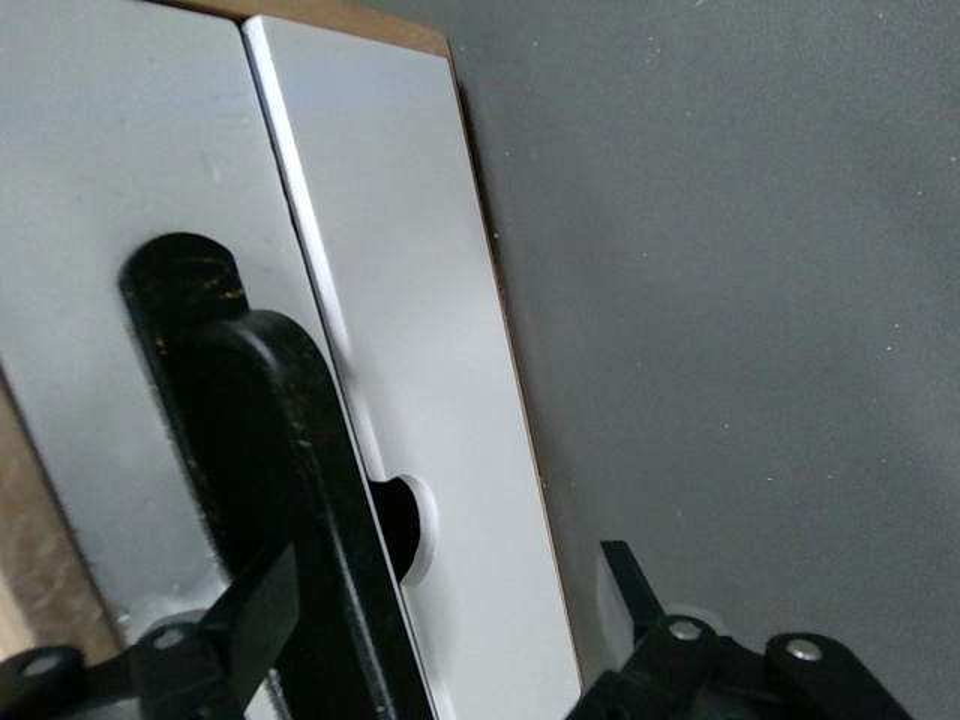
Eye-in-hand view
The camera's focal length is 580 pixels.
Question: tool tip to the black handle near [285, 449], in tool frame
[meters] Leave out the unit. Use signs: + is left and down and forward.
Answer: [0.034, -0.047, -0.031]

